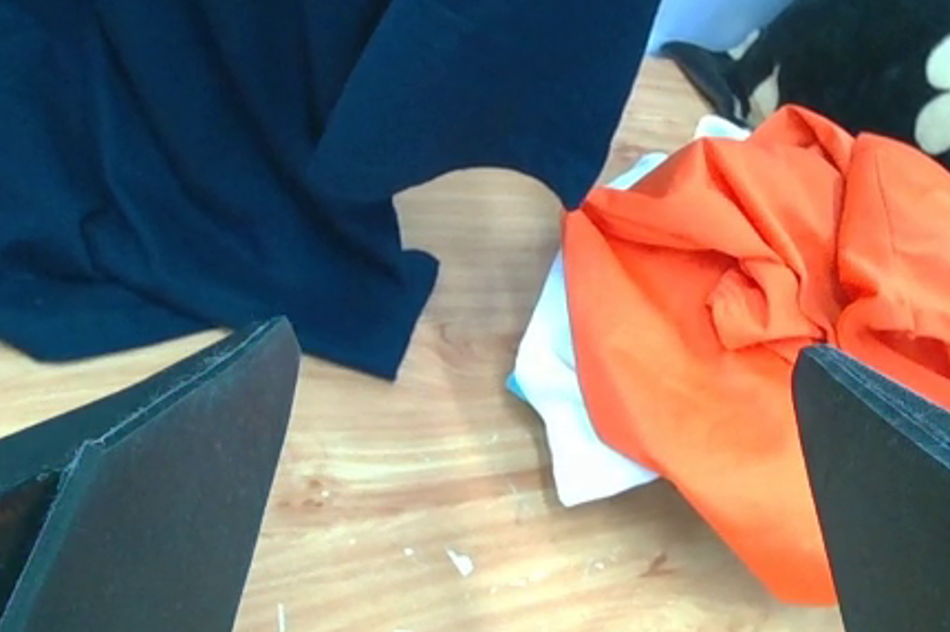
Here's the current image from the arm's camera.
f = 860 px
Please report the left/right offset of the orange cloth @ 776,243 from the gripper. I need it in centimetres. I'd say 11.9 cm to the right.
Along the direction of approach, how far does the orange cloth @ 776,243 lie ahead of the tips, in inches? 8.7 in forward.
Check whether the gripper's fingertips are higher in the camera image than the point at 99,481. Yes.
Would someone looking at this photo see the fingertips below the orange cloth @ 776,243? Yes.
